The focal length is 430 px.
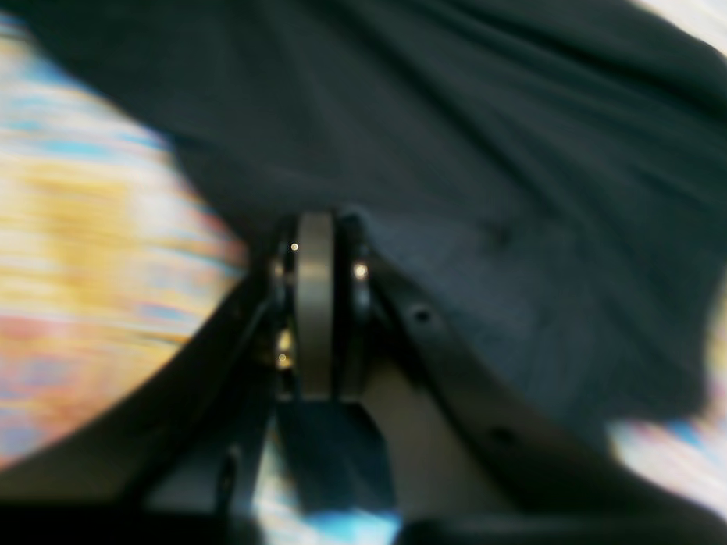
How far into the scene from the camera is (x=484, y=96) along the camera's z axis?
293mm

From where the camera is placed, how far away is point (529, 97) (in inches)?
11.77

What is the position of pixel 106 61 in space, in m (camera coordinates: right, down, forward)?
(-0.158, -0.130, 0.249)

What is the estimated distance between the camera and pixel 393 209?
0.816ft

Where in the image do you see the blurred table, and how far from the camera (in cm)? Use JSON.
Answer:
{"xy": [20, 226], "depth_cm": 21.1}

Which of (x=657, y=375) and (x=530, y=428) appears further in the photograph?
(x=657, y=375)

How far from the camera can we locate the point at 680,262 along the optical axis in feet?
0.874

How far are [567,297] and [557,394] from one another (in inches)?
2.15

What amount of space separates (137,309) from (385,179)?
6.13 inches

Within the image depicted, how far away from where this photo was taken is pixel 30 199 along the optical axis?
216mm

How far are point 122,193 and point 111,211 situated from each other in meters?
0.012

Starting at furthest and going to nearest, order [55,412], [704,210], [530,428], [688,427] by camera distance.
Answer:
[704,210]
[688,427]
[55,412]
[530,428]

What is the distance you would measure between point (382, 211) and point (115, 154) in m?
0.156

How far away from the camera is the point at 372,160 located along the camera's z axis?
26.2 cm

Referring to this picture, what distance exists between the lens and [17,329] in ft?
0.639

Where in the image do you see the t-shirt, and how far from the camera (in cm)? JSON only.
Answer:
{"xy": [450, 109], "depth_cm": 28.3}

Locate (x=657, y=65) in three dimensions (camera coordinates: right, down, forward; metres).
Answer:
(0.204, -0.144, 0.317)

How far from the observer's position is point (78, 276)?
209 mm

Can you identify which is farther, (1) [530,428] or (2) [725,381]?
(2) [725,381]
